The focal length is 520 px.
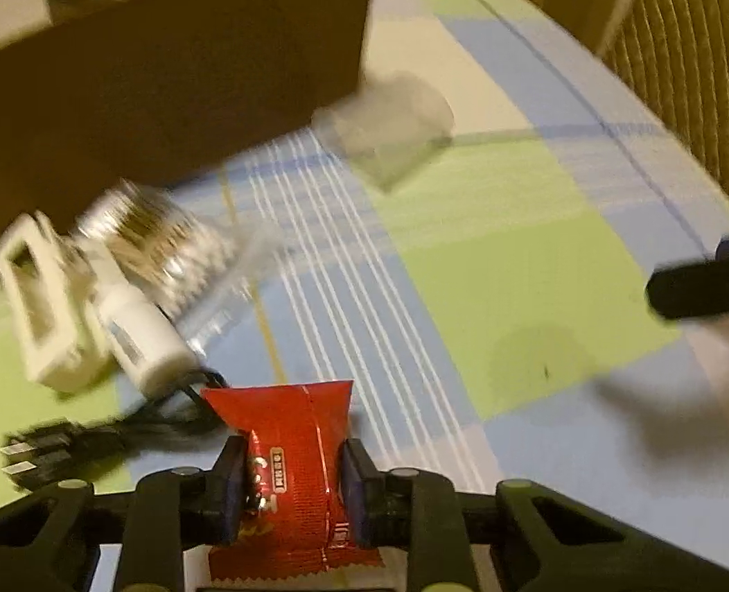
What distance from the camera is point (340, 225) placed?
27.4 cm

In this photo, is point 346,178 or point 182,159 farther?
point 346,178

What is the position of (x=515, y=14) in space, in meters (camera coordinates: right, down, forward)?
(0.169, -0.298, 0.476)

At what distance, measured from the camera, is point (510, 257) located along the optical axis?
10.89 inches

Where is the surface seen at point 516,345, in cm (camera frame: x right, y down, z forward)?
(7.4, 2.3, 24.4)

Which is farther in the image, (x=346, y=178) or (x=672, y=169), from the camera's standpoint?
(x=672, y=169)

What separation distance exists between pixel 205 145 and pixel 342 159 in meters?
0.083

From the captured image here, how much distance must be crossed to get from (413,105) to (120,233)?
0.201 meters

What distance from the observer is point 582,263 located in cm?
28.3

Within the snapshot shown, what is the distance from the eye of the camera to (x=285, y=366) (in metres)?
0.221

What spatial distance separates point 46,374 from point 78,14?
149mm

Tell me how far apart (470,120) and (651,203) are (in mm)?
145

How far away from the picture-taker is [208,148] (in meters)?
0.271

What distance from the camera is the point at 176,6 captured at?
0.192 meters

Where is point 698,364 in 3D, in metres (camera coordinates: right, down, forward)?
(0.196, 0.036, 0.253)

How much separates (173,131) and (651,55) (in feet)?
2.836

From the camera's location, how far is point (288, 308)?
0.783 feet

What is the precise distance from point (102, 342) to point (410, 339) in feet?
0.449

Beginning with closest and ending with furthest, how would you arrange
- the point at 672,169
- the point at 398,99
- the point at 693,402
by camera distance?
the point at 693,402 < the point at 398,99 < the point at 672,169

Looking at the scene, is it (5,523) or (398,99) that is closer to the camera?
(5,523)

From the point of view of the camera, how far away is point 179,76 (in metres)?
0.222

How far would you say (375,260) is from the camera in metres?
0.262

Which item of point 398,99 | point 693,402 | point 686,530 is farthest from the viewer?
point 398,99
